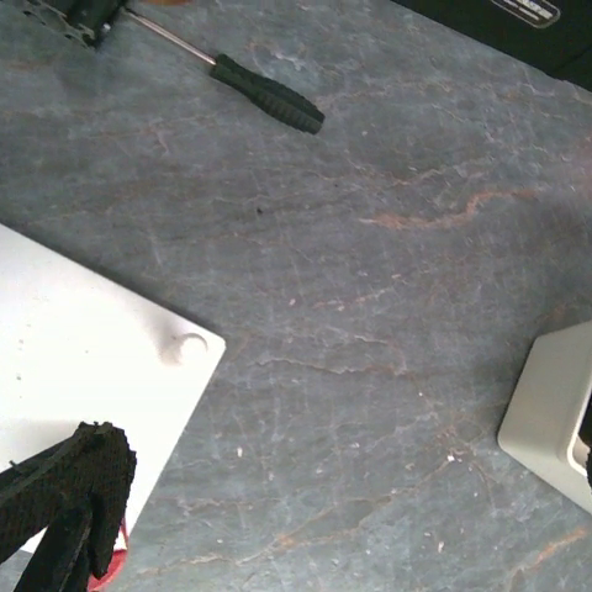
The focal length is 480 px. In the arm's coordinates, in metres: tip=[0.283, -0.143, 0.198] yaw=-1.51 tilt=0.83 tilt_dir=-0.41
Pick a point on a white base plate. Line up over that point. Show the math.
White base plate: at (63, 348)
Going straight down, the gripper lands at: (215, 447)
Error right in the image ≈ -0.076 m
Error up in the image ≈ 0.047 m
Image right, in the arm's axes = (cos(yaw), sin(yaw)) = (cos(-1.51), sin(-1.51)) = (0.061, -0.998)
Image up, in the arm's axes = (-sin(yaw), cos(yaw)) = (0.998, 0.061)
Move = error right * image right + error up * image up = -0.076 * (0.061, -0.998) + 0.047 * (0.998, 0.061) = (0.042, 0.079) m
New position = tip + move = (0.283, -0.143) + (0.042, 0.079) = (0.325, -0.064) m
Length of the move = sqrt(0.042^2 + 0.079^2) = 0.089 m
Lined up to begin with (within 0.02 m)? 0.089 >= 0.02, so no
